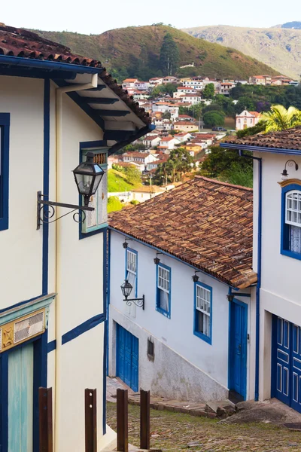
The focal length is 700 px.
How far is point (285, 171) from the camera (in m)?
11.08
